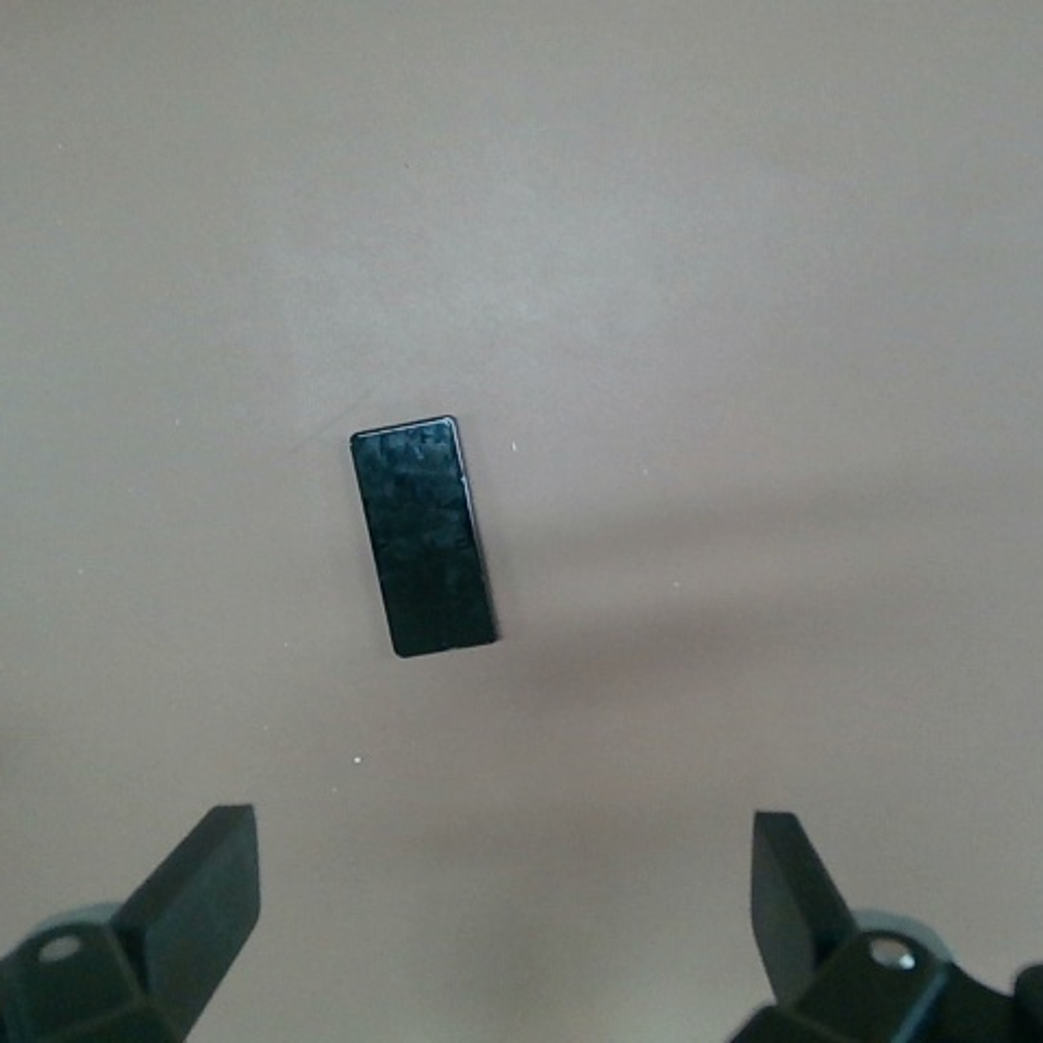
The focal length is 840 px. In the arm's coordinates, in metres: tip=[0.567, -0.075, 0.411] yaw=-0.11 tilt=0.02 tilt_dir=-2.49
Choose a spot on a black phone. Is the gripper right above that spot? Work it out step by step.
Black phone: at (411, 472)
Going straight down, the gripper lands at: (554, 534)
Offset right in the image ≈ -0.096 m
Offset up in the image ≈ 0.043 m
Image right, in the arm's axes = (cos(yaw), sin(yaw)) = (cos(-0.11), sin(-0.11)) = (0.994, -0.110)
Image up, in the arm's axes = (-sin(yaw), cos(yaw)) = (0.110, 0.994)
Move = offset right * image right + offset up * image up = -0.096 * (0.994, -0.110) + 0.043 * (0.110, 0.994) = (-0.091, 0.053) m
Target = tip + move = (0.567, -0.075) + (-0.091, 0.053) = (0.476, -0.022) m
Distance to move = sqrt((-0.091)^2 + 0.053^2) = 0.105 m
Lined up (within 0.02 m)? 0.105 >= 0.02, so no
